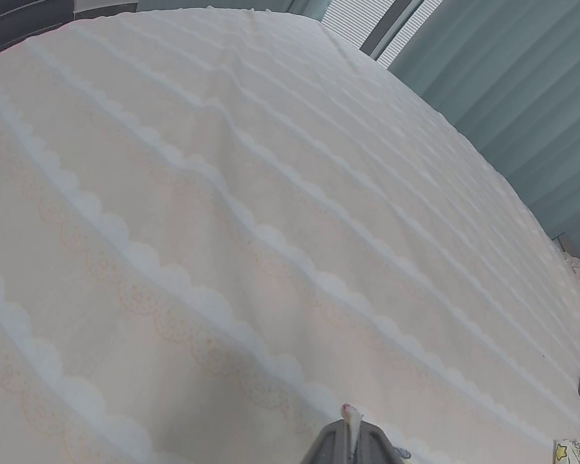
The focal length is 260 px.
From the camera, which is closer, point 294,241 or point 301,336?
point 301,336

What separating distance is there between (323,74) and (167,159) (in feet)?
1.349

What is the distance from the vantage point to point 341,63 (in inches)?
24.84

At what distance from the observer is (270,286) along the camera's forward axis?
177 millimetres

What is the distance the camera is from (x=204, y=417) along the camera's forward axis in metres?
0.113

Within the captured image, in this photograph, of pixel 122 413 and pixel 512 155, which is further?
pixel 512 155

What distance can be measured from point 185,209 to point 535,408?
1.483 ft

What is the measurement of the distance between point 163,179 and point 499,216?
664 millimetres

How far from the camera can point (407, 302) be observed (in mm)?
216

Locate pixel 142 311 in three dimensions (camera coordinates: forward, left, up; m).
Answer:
(0.137, 0.083, -0.039)

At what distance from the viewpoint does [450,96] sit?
102.9 cm

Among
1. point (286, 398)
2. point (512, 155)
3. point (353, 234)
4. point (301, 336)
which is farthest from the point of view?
point (512, 155)

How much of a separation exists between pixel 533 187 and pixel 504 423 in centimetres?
138.4

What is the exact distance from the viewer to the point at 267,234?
0.203m

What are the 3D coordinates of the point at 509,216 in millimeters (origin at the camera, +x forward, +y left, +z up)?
(569, -582, 73)

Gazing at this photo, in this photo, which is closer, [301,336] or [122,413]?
[122,413]

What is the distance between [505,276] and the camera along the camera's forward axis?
1.138 ft

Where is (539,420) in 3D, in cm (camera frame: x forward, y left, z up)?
(18.3, -31.6, -23.2)

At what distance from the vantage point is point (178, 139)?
230mm

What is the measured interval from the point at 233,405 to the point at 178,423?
30 mm

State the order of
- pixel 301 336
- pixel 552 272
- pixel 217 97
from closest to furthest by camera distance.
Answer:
pixel 301 336, pixel 217 97, pixel 552 272

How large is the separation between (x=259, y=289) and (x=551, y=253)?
103.8cm

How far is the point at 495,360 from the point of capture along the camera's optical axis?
0.711 feet
